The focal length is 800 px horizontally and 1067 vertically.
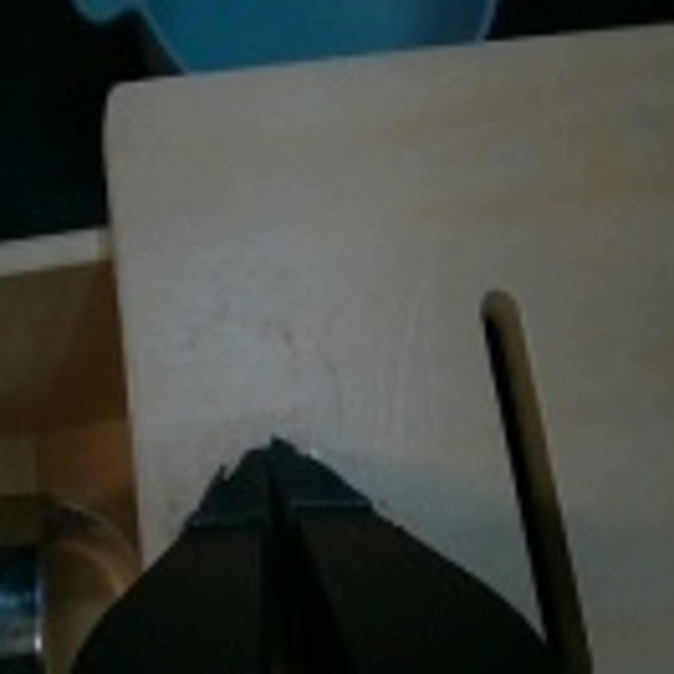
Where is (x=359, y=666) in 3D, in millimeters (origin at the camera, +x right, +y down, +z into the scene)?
(2, 25, 81)

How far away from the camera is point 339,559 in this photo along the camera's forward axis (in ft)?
0.334

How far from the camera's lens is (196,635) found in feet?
0.277

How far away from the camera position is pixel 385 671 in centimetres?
8.0

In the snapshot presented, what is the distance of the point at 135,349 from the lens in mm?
141

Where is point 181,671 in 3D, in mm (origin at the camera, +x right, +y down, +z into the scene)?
(-16, 26, 79)

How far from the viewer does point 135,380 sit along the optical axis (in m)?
0.139

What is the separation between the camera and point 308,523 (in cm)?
11.1

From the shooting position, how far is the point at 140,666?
79mm

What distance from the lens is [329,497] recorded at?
119 mm

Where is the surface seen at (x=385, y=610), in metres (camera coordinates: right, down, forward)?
(0.005, 0.023, 0.090)

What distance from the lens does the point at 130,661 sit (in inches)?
3.12
